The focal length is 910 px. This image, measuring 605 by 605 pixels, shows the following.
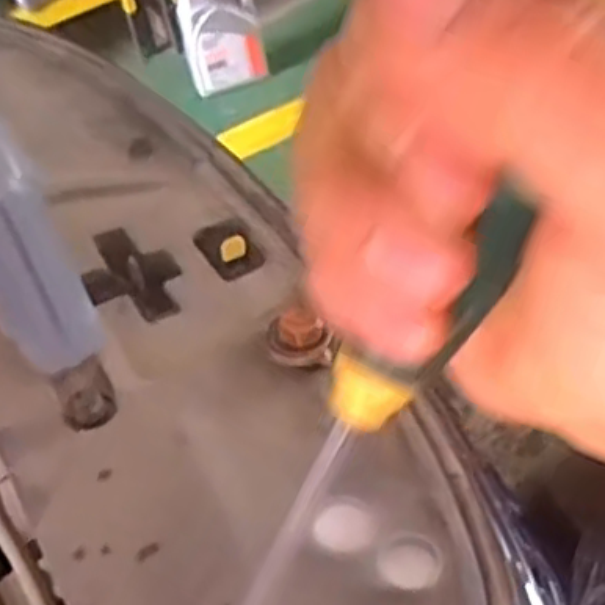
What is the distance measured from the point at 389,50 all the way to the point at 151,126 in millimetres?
785

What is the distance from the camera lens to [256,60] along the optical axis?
2.334 meters

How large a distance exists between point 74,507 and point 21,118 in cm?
47.7

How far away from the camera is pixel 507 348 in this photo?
0.597 ft

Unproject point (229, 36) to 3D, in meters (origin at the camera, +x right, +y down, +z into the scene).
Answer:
(-0.174, -0.649, 2.294)

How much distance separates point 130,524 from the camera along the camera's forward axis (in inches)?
23.38

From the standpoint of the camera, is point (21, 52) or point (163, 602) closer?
point (163, 602)

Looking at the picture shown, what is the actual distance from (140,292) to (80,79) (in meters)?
0.296

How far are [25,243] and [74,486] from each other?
0.532ft

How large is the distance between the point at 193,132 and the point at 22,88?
0.664 ft

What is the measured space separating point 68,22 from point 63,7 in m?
0.048

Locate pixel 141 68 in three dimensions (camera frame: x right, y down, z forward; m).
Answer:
(-0.427, -0.629, 2.542)

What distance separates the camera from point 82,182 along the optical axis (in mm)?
842

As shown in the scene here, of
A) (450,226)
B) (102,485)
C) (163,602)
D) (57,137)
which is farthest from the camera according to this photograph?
(57,137)

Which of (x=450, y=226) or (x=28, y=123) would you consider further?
(x=28, y=123)

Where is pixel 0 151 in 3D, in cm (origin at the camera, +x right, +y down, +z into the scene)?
(-18.4, -9.2, 58.6)

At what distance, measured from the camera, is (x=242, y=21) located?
7.473 feet

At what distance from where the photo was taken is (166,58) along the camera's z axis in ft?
8.239

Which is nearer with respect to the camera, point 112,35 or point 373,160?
point 373,160

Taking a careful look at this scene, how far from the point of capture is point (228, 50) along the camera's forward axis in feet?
7.571

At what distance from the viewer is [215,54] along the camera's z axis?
7.595ft

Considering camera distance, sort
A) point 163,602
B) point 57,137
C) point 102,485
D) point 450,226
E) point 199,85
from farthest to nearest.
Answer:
point 199,85 → point 57,137 → point 102,485 → point 163,602 → point 450,226

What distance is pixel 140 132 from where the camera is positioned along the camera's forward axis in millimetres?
894
